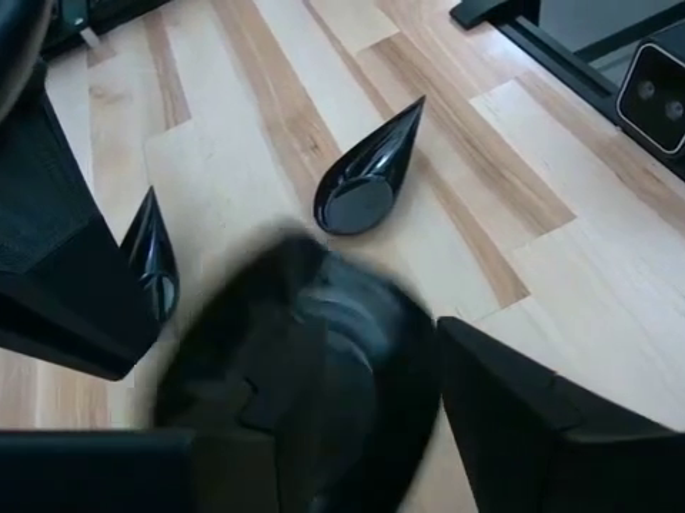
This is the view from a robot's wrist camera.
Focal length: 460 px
* **pixel [261, 181]–pixel [644, 260] distance (centimeters):** 22.2
* **front-most of pixel [261, 181], pixel [644, 260]:** pixel [644, 260]
* **closer to camera (pixel [447, 436] vs pixel [592, 403]):** pixel [592, 403]
* **pixel [347, 150] distance from lens (centimeters):** 30.4
